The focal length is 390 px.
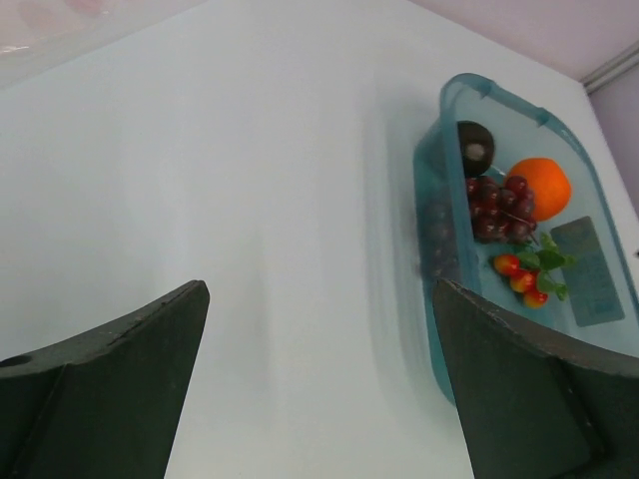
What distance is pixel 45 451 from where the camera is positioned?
66 mm

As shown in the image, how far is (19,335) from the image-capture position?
217 millimetres

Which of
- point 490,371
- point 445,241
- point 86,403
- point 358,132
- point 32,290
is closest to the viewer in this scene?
point 86,403

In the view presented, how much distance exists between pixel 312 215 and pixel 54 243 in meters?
0.189

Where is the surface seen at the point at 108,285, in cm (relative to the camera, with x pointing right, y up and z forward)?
(-13.5, -2.9, 24.7)

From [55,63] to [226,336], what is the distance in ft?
0.757

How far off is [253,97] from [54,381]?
33.0 centimetres

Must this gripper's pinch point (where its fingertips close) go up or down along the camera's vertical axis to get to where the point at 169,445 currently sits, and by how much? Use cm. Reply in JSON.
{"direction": "down", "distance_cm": 4.3}

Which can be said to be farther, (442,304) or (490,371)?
(442,304)

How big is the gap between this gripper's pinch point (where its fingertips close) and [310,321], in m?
0.164

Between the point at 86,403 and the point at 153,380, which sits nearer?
the point at 86,403

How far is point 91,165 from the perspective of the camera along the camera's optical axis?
26.7 centimetres

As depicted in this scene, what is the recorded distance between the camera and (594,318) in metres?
0.428

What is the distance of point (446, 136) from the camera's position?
353 mm

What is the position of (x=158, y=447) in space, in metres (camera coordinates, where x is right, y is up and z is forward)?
(-0.044, -0.057, 0.106)

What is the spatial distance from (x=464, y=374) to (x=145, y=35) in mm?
351

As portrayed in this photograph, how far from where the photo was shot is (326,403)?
29.0cm

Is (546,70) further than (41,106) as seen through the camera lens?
Yes

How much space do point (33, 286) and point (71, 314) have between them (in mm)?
26

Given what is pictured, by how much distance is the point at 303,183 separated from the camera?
0.350 meters

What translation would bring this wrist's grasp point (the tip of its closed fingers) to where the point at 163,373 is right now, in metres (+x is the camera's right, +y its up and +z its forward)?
(-0.042, -0.020, -0.041)

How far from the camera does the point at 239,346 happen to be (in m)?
0.273

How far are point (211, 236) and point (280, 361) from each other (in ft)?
0.346

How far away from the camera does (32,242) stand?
235 mm

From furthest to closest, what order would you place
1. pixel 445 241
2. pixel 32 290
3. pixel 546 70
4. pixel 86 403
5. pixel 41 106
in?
pixel 546 70 > pixel 445 241 > pixel 41 106 > pixel 32 290 > pixel 86 403

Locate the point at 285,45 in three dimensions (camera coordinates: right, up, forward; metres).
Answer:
(-0.036, 0.201, 0.401)

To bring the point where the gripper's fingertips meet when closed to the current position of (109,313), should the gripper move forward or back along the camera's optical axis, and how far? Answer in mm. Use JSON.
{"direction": "forward", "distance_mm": 92}
